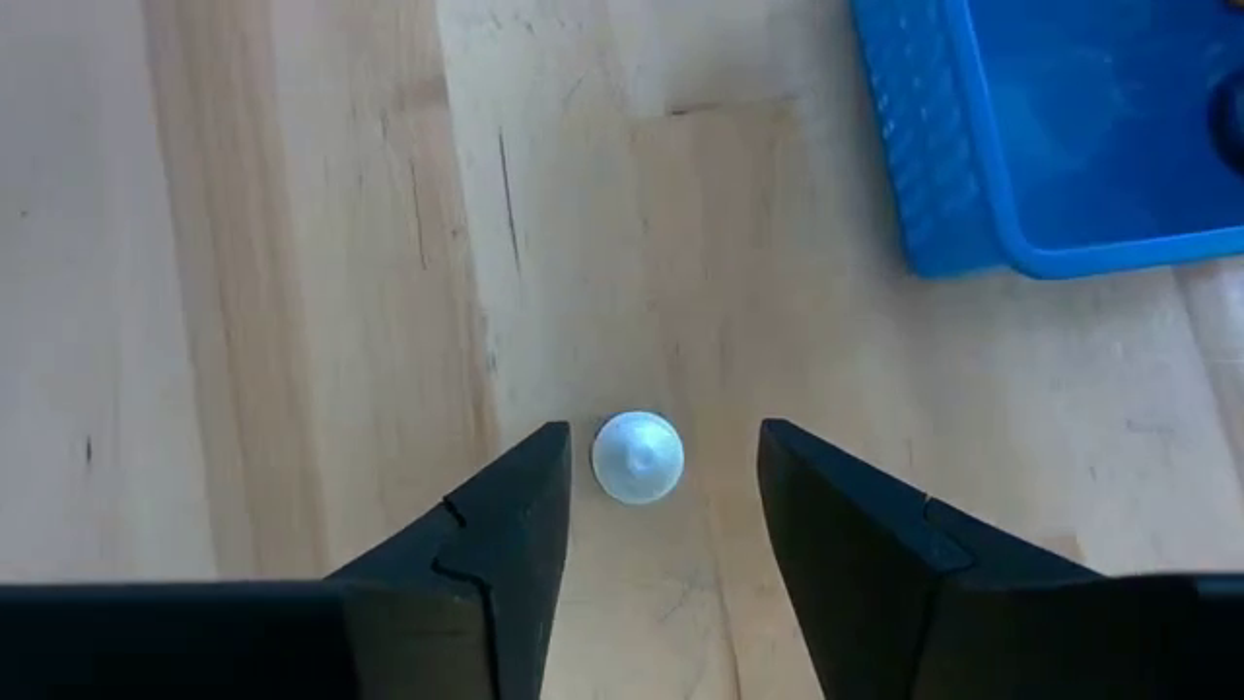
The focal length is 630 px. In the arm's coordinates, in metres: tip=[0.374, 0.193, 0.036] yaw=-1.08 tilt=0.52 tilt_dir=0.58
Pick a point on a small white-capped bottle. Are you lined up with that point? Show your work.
Small white-capped bottle: at (636, 457)
Where the gripper would land: (677, 455)
Error right in the image: about -0.008 m
Error up in the image: about 0.000 m
Image right, in the arm's axes = (cos(yaw), sin(yaw)) = (cos(-1.08), sin(-1.08)) = (0.471, -0.882)
Image up, in the arm's axes = (-sin(yaw), cos(yaw)) = (0.882, 0.471)
Move = error right * image right + error up * image up = -0.008 * (0.471, -0.882) + 0.000 * (0.882, 0.471) = (-0.004, 0.007) m
Target = tip + move = (0.374, 0.193) + (-0.004, 0.007) = (0.370, 0.200) m
Distance to move = sqrt((-0.004)^2 + 0.007^2) = 0.008 m
Lined up (within 0.02 m)? 0.008 < 0.02, so yes
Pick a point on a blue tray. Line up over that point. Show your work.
Blue tray: at (1052, 135)
Where the gripper would land: (677, 455)
Error right in the image: about 0.102 m
Error up in the image: about 0.083 m
Image right, in the arm's axes = (cos(yaw), sin(yaw)) = (cos(-1.08), sin(-1.08)) = (0.471, -0.882)
Image up, in the arm's axes = (-sin(yaw), cos(yaw)) = (0.882, 0.471)
Move = error right * image right + error up * image up = 0.102 * (0.471, -0.882) + 0.083 * (0.882, 0.471) = (0.121, -0.051) m
Target = tip + move = (0.374, 0.193) + (0.121, -0.051) = (0.495, 0.142) m
Distance to move = sqrt(0.121^2 + (-0.051)^2) = 0.131 m
Lined up already (within 0.02 m)? 0.131 >= 0.02, so no
